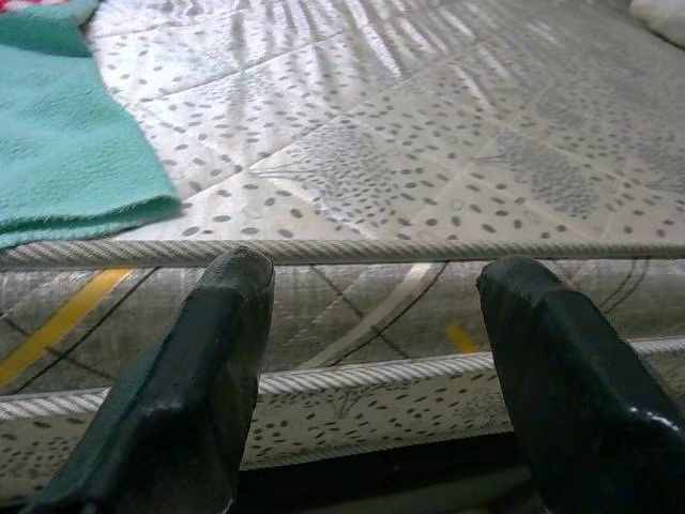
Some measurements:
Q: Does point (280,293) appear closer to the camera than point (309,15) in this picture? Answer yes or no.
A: Yes.
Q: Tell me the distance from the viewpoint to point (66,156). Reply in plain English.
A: It's 8.5 inches away.
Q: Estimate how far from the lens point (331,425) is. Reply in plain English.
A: Point (331,425) sits about 11.8 inches away.
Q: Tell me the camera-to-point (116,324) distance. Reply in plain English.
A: Its depth is about 7.7 inches.
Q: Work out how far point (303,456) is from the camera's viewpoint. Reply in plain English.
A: It's roughly 13.4 inches from the lens.
